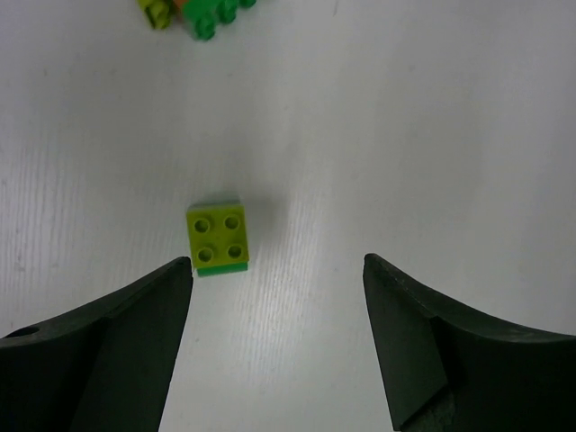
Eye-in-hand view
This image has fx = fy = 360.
Query: Calculate the distance from the surface at 11,94 to the surface at 119,329. (in mm)
Result: 192 millimetres
Query: Which is the far one, the surface at 77,225 or the surface at 119,329?
Result: the surface at 77,225
Query: Which of these is closer to the viewer: the surface at 11,94 or the surface at 505,87?
Result: the surface at 11,94
Query: For this image, determine the depth of the surface at 456,166. (in mm)
Result: 264 millimetres
Query: Estimate depth: the surface at 71,26. (in mm)
Result: 203 millimetres
